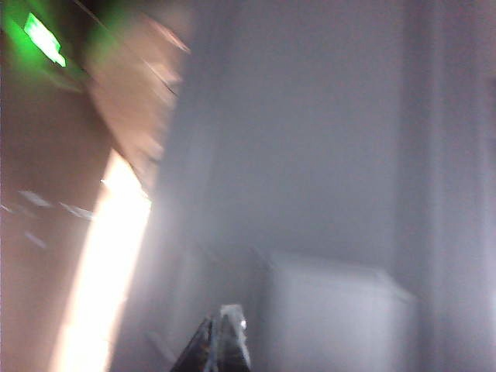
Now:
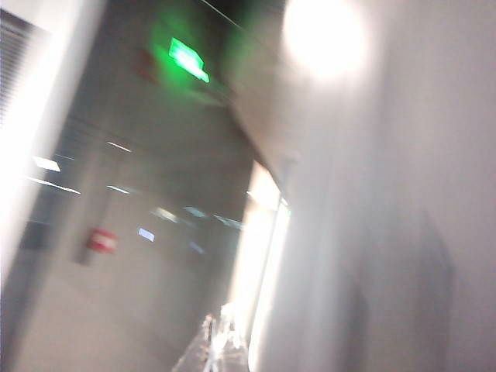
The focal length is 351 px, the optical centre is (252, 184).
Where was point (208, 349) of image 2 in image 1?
on the gripper
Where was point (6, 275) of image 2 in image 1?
out of view
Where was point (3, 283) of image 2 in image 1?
out of view
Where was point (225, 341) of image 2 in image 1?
on the gripper
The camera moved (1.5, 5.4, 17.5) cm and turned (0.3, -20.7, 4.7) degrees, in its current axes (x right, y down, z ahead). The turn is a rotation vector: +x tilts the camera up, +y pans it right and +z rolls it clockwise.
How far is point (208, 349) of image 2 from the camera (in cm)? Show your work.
In image 1: it moves with the camera, so can't triangulate
Depth ≈ 8.3 cm
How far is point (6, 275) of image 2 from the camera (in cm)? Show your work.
In image 1: out of view, so can't triangulate
Depth ≈ 93.6 cm
